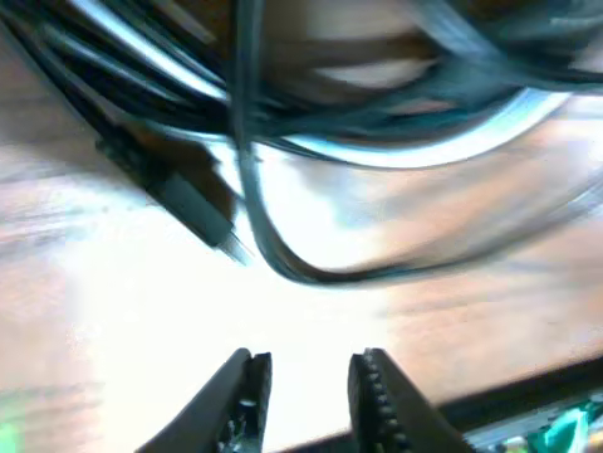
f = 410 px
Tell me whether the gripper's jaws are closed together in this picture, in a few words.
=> No, they're apart.
I want to know how far the dark plug at column 196, row 209 is from the camera. Report lengths in centimetres. No need to be exact. Just the number.
=> 10
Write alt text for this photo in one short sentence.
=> A gripper's two dark jaws point toward a tangle of black and pale cables on a brightly lit wooden surface.
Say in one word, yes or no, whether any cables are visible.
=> Yes
How far is point column 548, row 413 from the dark plug at column 196, row 209 (centimetres)? No need to be exact. Just the number.
=> 29
Please report the distance between the lens and point column 5, row 55. Report lengths in centimetres. No need to be exact. Just the number.
=> 7
